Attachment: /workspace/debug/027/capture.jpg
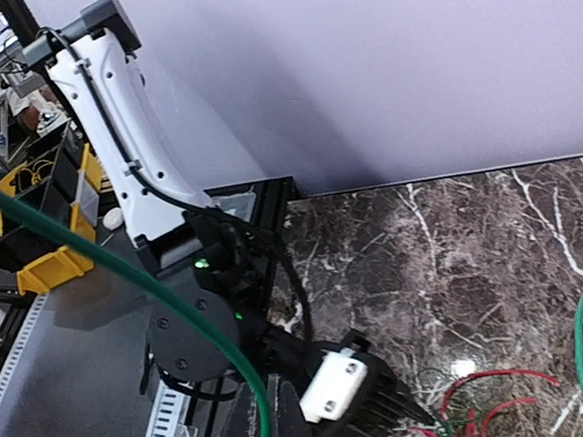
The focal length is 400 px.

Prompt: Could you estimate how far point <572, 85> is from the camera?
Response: It's roughly 17.8 in from the lens.

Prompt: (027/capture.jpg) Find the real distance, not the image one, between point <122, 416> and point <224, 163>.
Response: approx 16.9 in

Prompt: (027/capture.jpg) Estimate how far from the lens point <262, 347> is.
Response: Somewhere near 11.1 in.

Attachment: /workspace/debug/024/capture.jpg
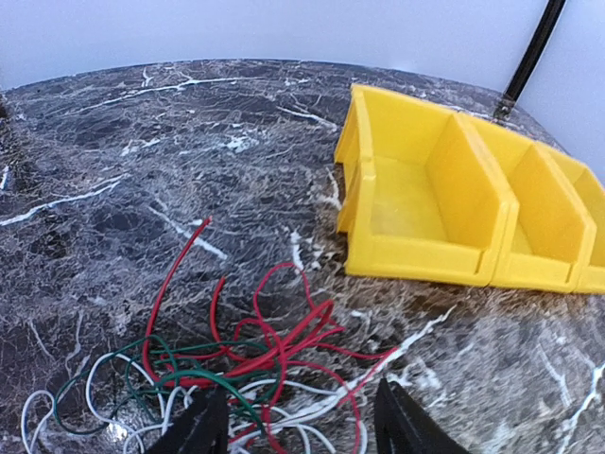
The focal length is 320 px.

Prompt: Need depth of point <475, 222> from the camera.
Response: About 9.4 in.

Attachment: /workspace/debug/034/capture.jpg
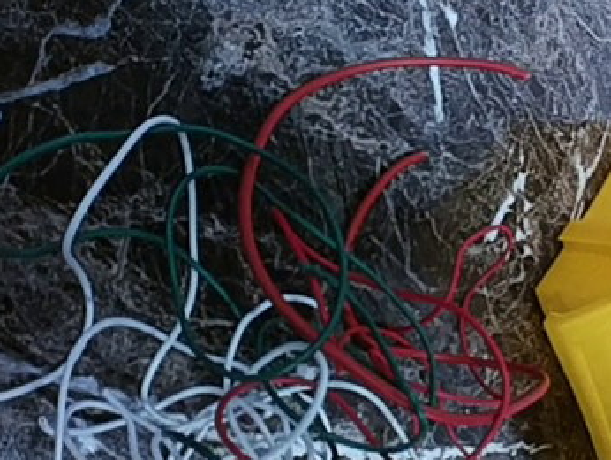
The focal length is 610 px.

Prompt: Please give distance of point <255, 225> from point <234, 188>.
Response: About 0.5 in apart.

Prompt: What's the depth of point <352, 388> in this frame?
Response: I'd say 7.6 in.

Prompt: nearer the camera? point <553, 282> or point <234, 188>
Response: I'd say point <234, 188>.

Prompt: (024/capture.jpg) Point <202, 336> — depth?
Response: About 7.7 in from the camera.

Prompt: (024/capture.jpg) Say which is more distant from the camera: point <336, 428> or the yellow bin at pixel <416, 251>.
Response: The yellow bin at pixel <416, 251> is further.

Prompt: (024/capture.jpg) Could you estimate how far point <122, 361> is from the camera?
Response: Approximately 6.8 in.

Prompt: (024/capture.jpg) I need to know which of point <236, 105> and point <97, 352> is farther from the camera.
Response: Point <236, 105> is the more distant one.

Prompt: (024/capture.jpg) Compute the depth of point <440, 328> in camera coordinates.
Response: Roughly 8.8 in.

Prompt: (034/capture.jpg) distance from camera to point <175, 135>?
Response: 6.1 in, roughly.

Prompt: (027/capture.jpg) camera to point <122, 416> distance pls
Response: It's about 17.4 in away.

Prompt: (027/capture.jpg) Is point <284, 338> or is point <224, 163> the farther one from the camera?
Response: The more distant is point <224, 163>.

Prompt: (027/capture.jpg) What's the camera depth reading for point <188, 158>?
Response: Estimated at 26.0 in.

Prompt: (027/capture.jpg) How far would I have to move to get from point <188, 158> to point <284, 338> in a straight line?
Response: ~17.9 in

